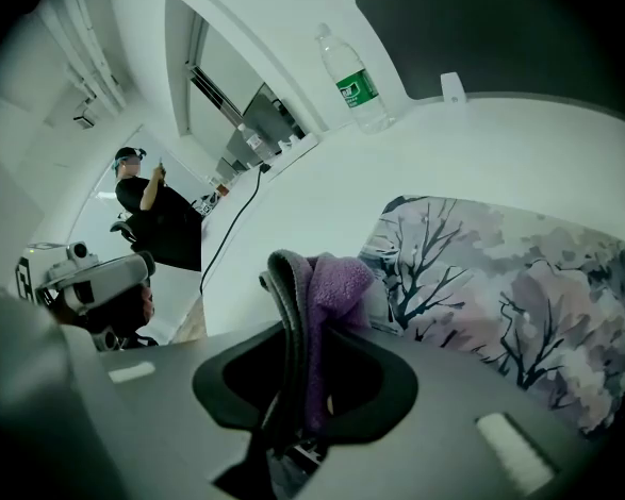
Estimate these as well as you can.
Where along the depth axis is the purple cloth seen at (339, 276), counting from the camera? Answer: about 10.1 cm
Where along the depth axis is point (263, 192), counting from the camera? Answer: about 47.0 cm
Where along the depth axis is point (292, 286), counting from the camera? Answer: about 9.9 cm
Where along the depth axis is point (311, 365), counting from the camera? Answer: about 8.7 cm
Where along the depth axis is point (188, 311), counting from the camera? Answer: about 231.4 cm
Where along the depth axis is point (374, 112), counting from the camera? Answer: about 22.7 cm
